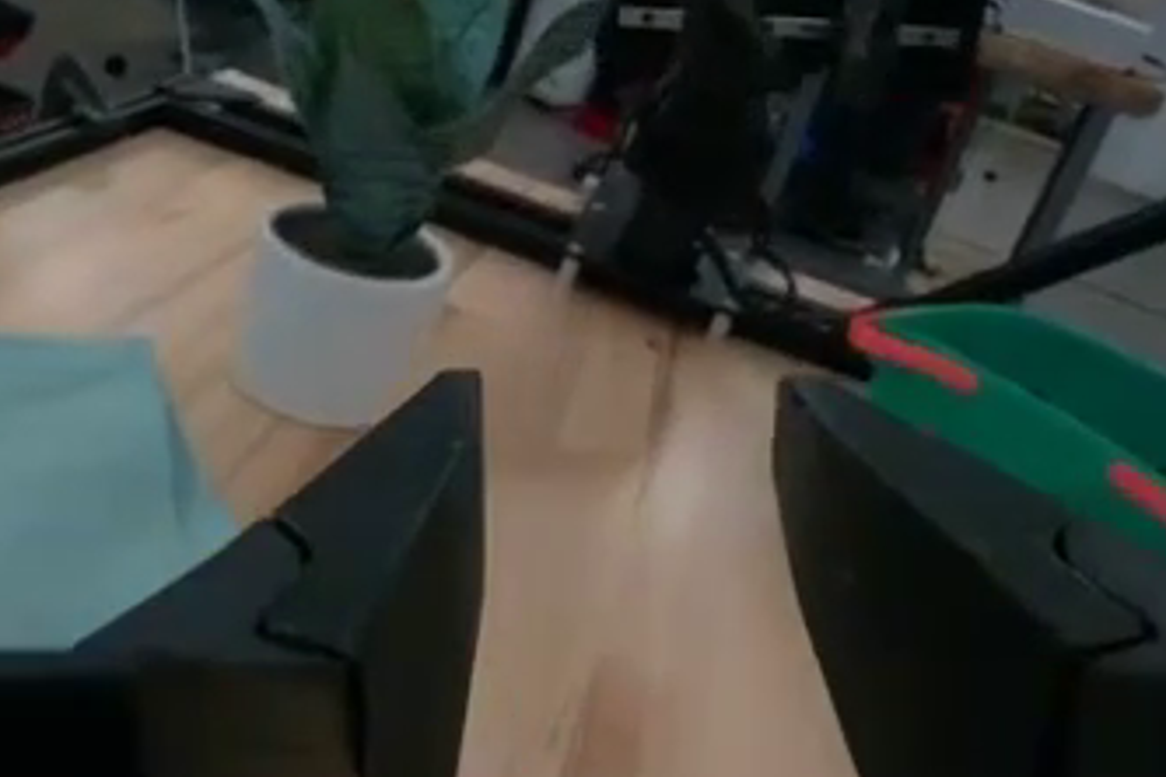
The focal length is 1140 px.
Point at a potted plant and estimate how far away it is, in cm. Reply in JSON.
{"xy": [386, 54], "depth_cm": 45.1}
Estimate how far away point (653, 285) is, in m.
0.767
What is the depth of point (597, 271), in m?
0.772
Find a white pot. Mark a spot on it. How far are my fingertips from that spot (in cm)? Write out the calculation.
Where the fingertips would meet: at (635, 437), depth ≈ 11.0 cm
White pot: at (337, 330), depth ≈ 49.6 cm
Forward = object depth − fingertip depth = 49.6 − 11.0 = 38.6 cm
Right of the fingertips ≈ -9.4 cm
Down from the fingertips ≈ 2.1 cm
Total distance = √(forward² + right² + down²) = √(38.6² + (-9.4)² + 2.1²) = 39.8 cm
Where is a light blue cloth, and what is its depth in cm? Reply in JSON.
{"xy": [12, 505], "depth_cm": 38.7}
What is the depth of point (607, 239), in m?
0.791
